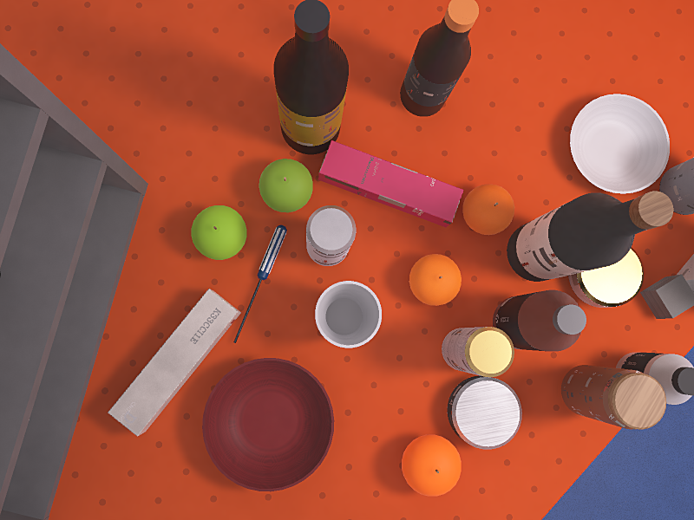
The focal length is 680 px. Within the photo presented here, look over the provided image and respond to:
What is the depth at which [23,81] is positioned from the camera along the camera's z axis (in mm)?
482

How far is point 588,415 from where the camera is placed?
31.08 inches

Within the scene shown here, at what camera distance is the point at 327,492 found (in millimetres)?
820

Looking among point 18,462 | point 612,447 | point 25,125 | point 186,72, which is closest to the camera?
point 25,125

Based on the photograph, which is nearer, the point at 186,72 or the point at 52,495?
the point at 52,495

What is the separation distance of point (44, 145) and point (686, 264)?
76.9 cm

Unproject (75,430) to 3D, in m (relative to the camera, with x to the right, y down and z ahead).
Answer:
(-0.325, 0.203, 0.811)

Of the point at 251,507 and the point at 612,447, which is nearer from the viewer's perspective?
the point at 251,507

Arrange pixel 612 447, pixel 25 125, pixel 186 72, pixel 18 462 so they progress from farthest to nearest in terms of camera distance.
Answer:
1. pixel 612 447
2. pixel 186 72
3. pixel 18 462
4. pixel 25 125

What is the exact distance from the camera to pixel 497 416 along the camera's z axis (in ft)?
2.646

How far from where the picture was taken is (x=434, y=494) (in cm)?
77.7

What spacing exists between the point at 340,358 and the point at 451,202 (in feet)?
0.771

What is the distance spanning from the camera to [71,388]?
80.0 centimetres

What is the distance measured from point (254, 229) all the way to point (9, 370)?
0.322m

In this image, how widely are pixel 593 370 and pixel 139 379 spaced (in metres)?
0.525

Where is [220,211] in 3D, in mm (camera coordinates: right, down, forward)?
(-148, -57, 796)

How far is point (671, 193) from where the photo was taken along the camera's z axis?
2.810ft

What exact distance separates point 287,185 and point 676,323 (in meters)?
0.523

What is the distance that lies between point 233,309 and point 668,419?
1153 mm

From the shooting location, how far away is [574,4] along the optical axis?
90.7cm

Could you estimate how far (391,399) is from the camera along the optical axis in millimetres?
836

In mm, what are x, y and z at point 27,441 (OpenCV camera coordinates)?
(-372, 211, 790)
